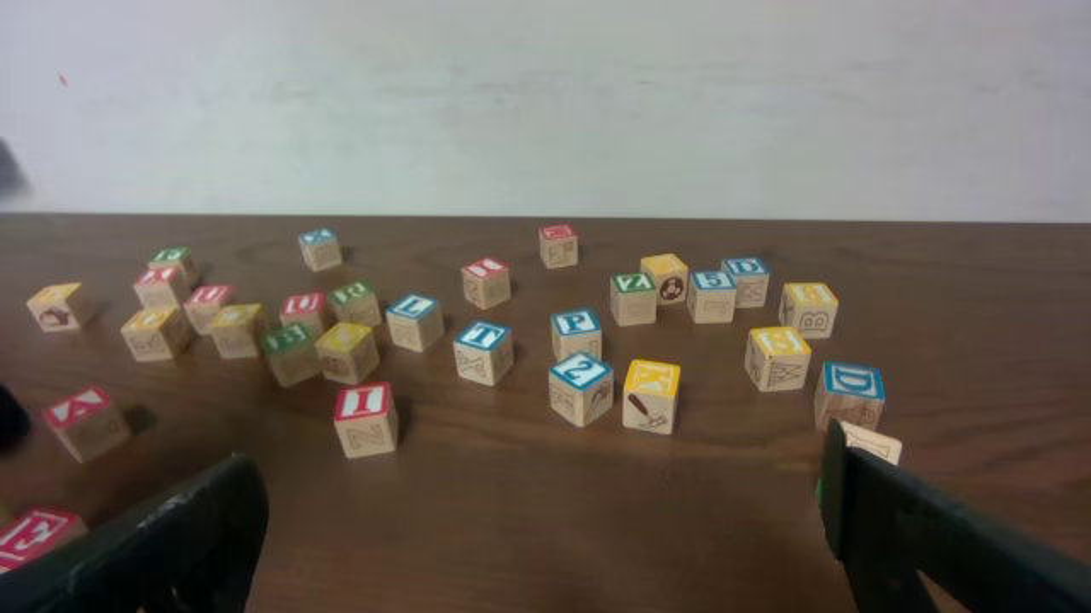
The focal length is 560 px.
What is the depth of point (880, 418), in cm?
34.1
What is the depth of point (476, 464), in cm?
32.2
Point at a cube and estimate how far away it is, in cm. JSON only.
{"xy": [650, 406], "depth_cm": 32.8}
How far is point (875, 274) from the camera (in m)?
0.48
